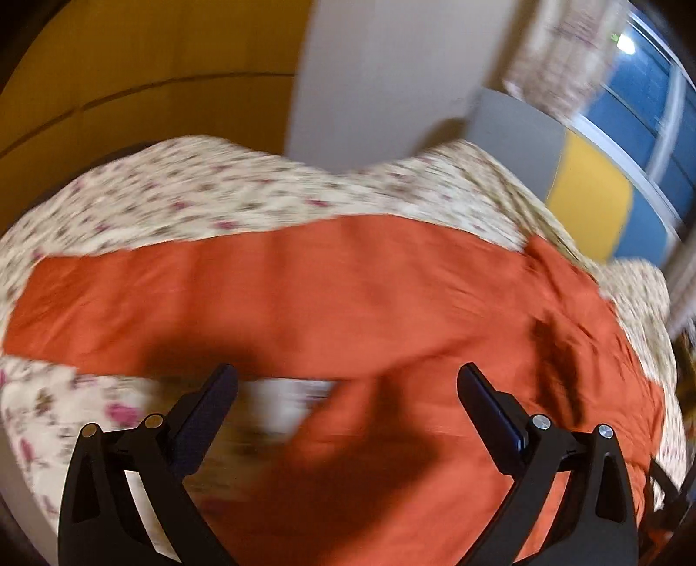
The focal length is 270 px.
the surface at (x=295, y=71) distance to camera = 107.8 cm
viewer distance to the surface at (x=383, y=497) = 10.6 cm
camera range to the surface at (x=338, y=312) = 16.9 cm
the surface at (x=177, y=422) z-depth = 6.4 cm
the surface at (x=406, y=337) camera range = 16.8 cm
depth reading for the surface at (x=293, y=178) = 36.9 cm
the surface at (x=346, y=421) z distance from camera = 13.9 cm
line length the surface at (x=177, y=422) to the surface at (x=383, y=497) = 10.3 cm
